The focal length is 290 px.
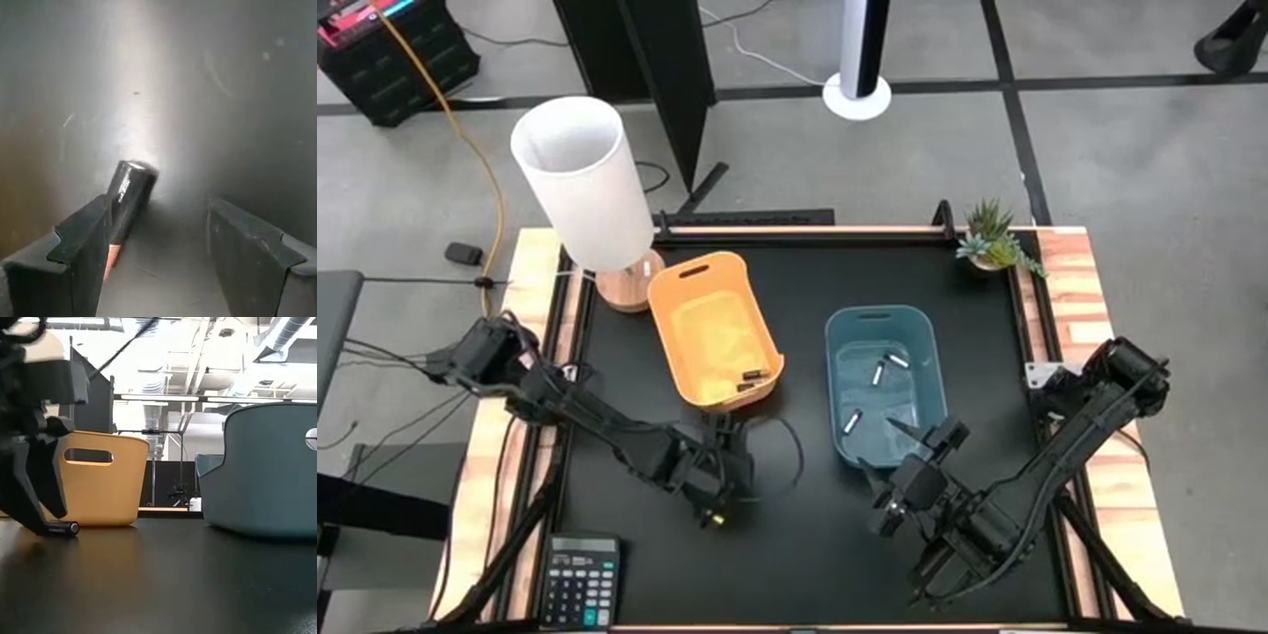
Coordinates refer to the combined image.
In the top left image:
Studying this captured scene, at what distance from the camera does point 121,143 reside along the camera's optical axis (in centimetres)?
13.9

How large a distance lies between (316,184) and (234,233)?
61 mm

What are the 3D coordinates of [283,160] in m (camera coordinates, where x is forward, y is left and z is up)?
(0.126, -0.053, -0.001)

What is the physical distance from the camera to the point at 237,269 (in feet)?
0.265

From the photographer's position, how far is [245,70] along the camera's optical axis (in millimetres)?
131

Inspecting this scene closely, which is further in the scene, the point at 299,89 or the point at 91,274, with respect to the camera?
the point at 299,89

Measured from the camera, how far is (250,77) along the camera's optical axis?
0.131 metres

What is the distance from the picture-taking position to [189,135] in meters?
0.134

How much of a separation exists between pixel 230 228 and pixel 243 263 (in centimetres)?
1.0

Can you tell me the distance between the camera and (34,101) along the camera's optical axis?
0.494ft

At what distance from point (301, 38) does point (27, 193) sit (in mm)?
150

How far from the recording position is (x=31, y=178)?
0.482ft

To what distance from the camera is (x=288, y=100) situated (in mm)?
128

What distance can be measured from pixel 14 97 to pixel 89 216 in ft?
0.346

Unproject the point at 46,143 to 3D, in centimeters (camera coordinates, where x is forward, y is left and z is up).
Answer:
(14.7, 6.0, 0.8)

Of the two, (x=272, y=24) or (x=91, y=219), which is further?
(x=272, y=24)
